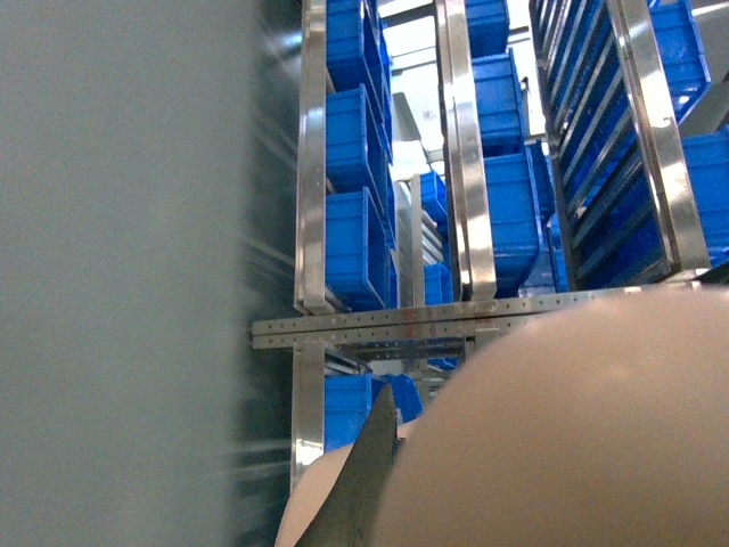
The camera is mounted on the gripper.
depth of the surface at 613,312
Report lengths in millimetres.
Maybe 62 millimetres.
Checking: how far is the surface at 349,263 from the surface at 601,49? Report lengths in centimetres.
Approximately 122.8 centimetres.
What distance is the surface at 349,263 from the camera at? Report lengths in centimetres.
Around 154.4 centimetres.
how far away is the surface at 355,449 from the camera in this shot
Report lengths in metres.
Its depth is about 0.086 metres.
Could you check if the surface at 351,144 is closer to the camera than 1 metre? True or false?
false
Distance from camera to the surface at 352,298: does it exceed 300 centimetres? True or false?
false
